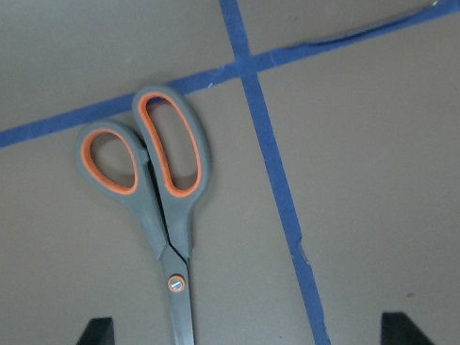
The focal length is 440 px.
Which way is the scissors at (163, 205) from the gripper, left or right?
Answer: left
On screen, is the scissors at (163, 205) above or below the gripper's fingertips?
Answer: above
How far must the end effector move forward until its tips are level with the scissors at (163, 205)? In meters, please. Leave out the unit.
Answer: 0.104
